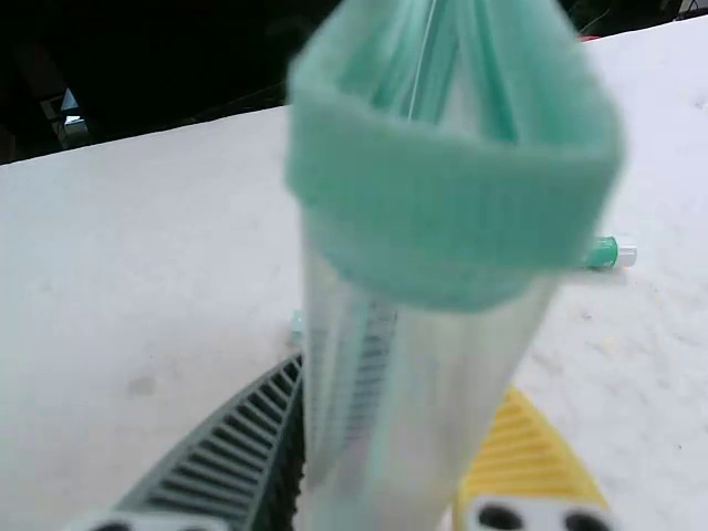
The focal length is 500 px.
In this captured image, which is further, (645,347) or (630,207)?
(630,207)

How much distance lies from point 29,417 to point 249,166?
0.774 feet

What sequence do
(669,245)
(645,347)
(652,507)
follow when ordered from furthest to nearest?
(669,245) → (645,347) → (652,507)

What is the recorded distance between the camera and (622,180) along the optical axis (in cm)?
37.3

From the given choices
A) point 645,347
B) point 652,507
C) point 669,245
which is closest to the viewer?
point 652,507

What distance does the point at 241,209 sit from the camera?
0.375 metres

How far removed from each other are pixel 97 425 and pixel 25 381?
58mm

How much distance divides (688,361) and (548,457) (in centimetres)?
23.1

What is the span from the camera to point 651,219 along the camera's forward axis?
353 millimetres

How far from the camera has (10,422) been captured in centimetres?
26.3

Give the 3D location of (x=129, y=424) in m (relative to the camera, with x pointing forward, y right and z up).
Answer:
(0.259, -0.116, -0.082)

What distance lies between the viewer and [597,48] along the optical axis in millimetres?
541

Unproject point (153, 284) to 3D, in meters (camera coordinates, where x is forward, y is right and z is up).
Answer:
(0.326, -0.132, -0.012)

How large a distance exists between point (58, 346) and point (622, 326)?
0.329 m

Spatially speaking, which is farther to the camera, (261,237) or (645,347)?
(261,237)

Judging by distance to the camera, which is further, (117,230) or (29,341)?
(117,230)

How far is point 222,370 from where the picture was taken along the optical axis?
279 millimetres

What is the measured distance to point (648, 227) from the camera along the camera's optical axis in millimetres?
347

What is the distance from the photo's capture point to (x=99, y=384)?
0.906ft

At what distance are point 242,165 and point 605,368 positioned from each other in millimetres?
304

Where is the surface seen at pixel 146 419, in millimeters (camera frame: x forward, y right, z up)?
(260, -108, -80)

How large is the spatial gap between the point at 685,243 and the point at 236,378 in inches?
11.91

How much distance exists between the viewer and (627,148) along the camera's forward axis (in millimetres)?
406
